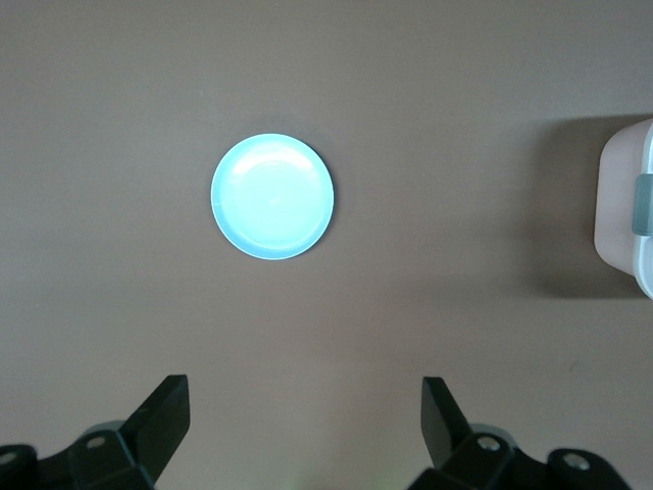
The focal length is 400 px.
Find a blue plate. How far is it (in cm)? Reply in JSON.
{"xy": [270, 188], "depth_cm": 59.5}
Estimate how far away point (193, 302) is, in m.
0.647
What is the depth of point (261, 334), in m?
0.643
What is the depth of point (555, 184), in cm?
55.8
